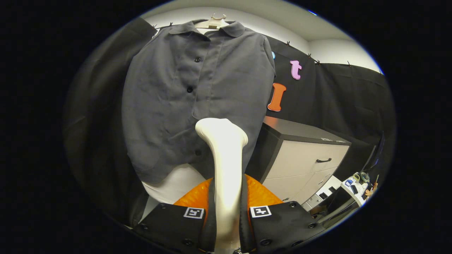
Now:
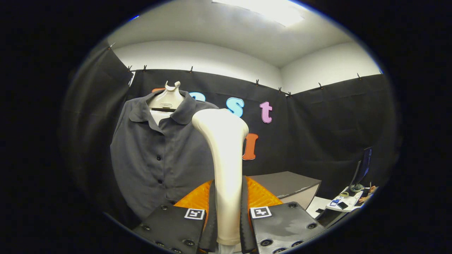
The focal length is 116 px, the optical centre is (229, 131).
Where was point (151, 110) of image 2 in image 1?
[195, 27]
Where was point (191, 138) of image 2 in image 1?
[240, 47]
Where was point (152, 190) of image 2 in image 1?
[173, 106]
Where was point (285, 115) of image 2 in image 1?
[313, 79]
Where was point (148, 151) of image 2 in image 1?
[185, 54]
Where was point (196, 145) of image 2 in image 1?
[245, 54]
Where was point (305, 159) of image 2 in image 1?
[326, 126]
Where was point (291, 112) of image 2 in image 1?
[318, 78]
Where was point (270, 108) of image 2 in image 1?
[300, 67]
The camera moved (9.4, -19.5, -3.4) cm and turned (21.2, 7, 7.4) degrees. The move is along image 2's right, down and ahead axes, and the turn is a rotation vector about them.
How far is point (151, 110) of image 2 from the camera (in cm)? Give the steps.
Match in image 1: (195, 27)
Lens distortion: too large to triangulate
Depth ~ 35.6 cm
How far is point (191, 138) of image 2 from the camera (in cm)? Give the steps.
Match in image 1: (240, 47)
Lens distortion: too large to triangulate
Depth ~ 36.6 cm
